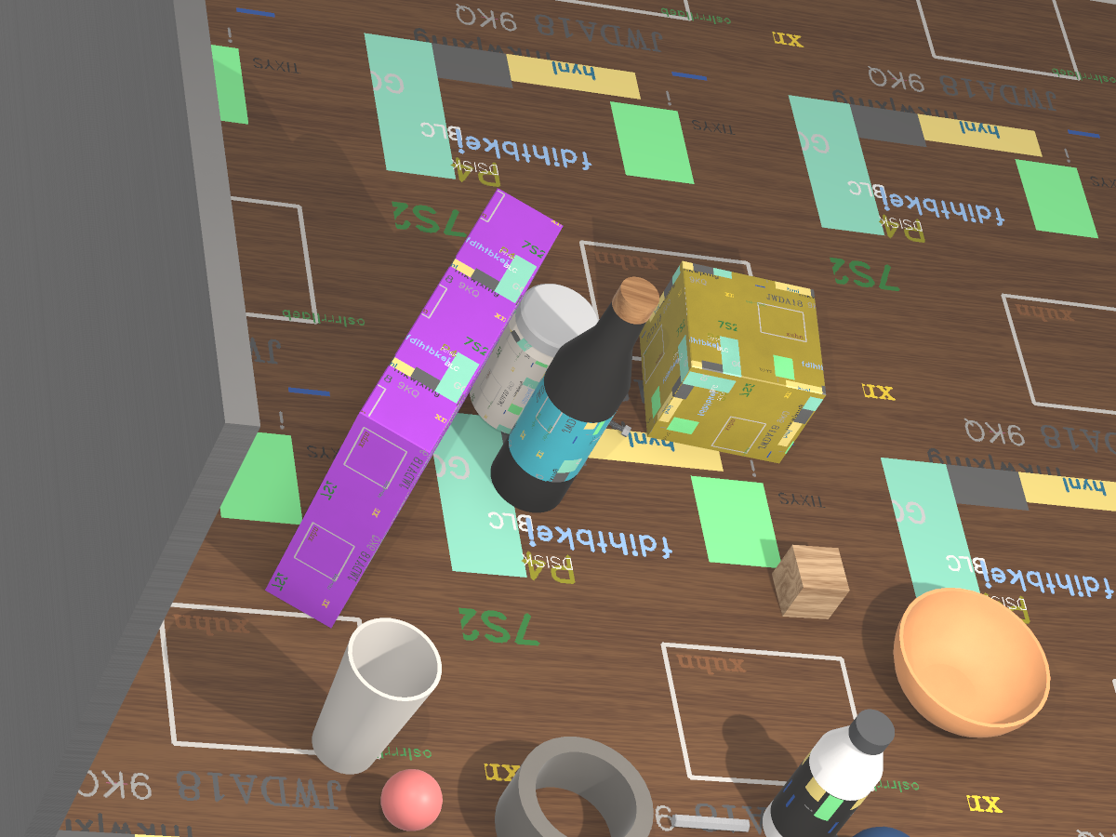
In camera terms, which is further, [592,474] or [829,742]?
[592,474]

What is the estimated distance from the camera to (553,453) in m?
2.661

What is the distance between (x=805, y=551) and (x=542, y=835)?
38.0 cm

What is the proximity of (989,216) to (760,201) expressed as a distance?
8.86 inches

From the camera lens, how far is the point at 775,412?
2789mm

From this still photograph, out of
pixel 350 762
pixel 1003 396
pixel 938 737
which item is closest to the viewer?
pixel 350 762

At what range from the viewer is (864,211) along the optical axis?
305.9cm

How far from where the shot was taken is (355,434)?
243.8cm

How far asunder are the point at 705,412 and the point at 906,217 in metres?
0.381

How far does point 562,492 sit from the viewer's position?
2.709m

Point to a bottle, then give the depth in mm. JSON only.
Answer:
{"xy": [831, 779], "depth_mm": 2535}

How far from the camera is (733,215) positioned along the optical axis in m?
2.997

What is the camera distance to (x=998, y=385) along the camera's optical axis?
2988mm

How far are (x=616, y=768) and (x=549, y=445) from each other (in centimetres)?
26.3

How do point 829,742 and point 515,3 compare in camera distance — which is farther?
point 515,3

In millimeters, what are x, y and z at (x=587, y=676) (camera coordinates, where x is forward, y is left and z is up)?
(2639, -22, -190)

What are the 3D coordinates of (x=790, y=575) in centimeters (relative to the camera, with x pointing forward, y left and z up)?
(273.7, -17.8, -12.0)

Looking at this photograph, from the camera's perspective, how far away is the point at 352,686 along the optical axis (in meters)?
2.431
